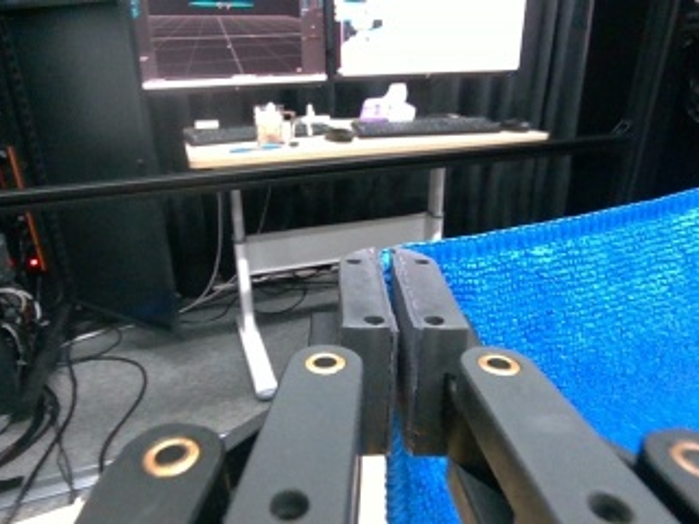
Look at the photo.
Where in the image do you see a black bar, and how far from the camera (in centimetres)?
[204, 180], 94 centimeters

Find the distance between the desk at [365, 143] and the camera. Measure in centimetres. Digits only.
125

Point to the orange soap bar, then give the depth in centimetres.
not found

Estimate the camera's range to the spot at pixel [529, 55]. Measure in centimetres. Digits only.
220

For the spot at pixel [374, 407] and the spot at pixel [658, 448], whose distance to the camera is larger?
spot at pixel [374, 407]

